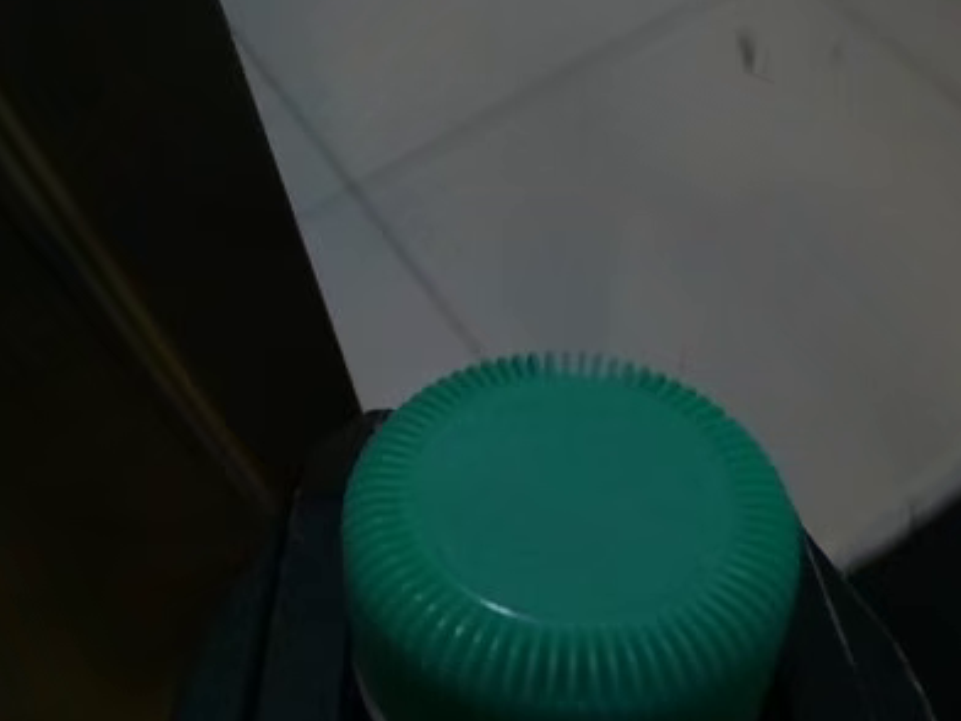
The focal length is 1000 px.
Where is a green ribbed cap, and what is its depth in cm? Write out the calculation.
Pixel: (572, 538)
Edges: (349, 584), (795, 584)
Apparent span = 795 - 349 = 446 px
Actual span ≈ 2.9 cm
Distance = focal length * actual span / apparent span = 1000 * 2.9 / 446 = 6.5 cm
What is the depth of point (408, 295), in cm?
97.0
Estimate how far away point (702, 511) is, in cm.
6.7
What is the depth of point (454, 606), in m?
0.062
